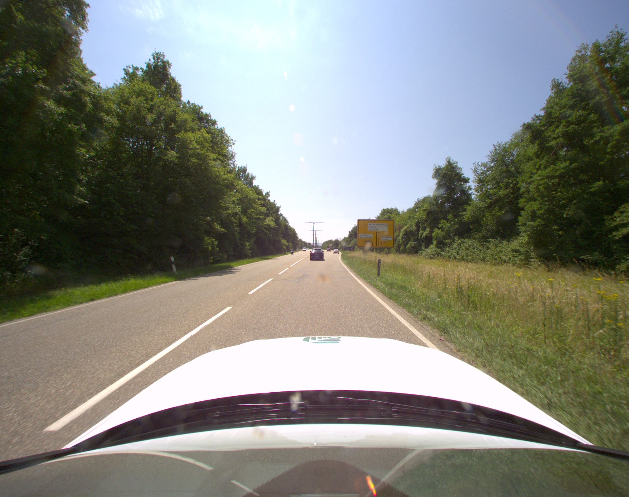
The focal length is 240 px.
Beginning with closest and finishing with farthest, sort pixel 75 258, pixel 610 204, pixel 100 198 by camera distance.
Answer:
pixel 75 258 < pixel 100 198 < pixel 610 204

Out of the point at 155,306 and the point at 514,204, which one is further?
the point at 514,204

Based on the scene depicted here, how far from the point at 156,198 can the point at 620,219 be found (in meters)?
28.5

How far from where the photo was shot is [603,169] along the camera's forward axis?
53.5 feet

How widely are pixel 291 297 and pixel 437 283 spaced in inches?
204

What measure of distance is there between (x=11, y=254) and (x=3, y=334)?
8.05 meters

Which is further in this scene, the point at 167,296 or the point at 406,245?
the point at 406,245

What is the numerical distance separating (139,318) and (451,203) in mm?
41205

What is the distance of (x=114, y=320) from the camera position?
16.9 ft

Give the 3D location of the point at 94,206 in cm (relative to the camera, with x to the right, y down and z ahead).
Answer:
(-1244, -221, 1302)

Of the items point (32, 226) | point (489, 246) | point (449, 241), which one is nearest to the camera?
point (32, 226)

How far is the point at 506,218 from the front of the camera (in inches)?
1045

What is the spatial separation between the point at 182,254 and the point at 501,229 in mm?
34894

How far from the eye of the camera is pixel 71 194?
32.7 feet

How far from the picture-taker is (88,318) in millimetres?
5289

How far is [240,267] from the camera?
19768 millimetres

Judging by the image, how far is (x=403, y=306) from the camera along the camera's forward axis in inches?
239

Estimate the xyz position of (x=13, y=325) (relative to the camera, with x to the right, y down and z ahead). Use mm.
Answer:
(-6375, 1615, 4907)

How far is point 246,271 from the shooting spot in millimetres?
15569

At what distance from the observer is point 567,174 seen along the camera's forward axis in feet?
48.5

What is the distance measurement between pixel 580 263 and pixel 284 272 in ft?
63.2

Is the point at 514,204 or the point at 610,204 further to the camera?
the point at 514,204

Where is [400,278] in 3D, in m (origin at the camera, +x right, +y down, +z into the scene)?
(4.12, 1.59, 11.95)
